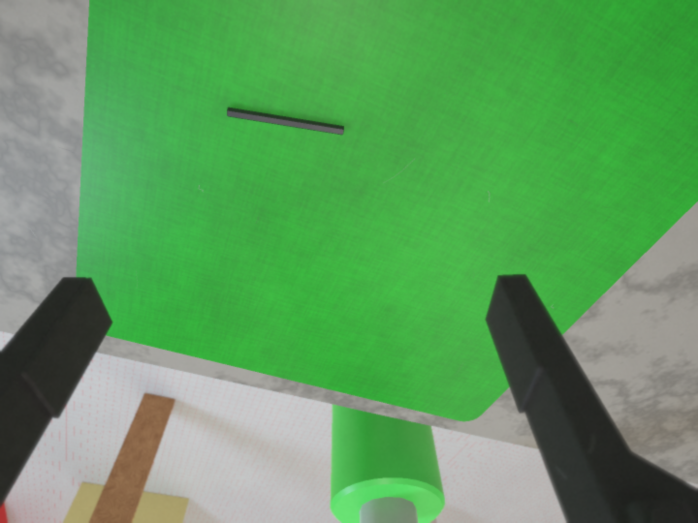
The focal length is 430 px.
Give me the side offset to the driver bit, measured from the fingertips.
-> 12 mm left.
Is the robot's tool lined up with the spot at pixel [211, 149], allowing 27 mm of error?
A. Yes
B. No
-> B
my fingertips and the spot at pixel [347, 135]: how far apart?
A. 100 mm
B. 56 mm
-> A
How much farther forward along the tool axis is the spot at pixel [211, 149] than the fingertips?
A. 47 mm
B. 99 mm
-> B
